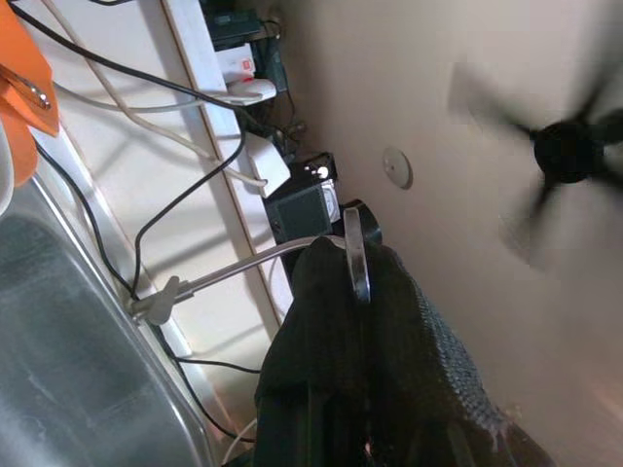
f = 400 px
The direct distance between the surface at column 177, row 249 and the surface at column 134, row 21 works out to 308mm.
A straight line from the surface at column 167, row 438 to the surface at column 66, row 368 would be 184mm long.
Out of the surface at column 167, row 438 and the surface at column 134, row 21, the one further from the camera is the surface at column 167, row 438.
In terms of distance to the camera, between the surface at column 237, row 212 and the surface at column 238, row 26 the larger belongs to the surface at column 237, row 212.
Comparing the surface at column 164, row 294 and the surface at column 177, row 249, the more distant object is the surface at column 177, row 249.
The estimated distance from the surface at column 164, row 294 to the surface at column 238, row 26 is 374mm.
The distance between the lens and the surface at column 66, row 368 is 480mm.
